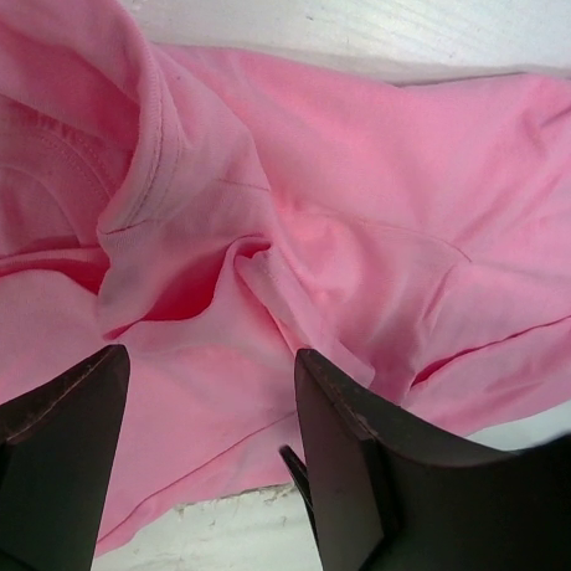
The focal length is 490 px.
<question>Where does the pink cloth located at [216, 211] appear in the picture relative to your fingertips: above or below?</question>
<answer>above</answer>
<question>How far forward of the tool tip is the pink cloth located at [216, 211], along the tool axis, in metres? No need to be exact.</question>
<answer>0.05 m</answer>
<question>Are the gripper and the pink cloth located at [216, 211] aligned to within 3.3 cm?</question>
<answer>yes</answer>
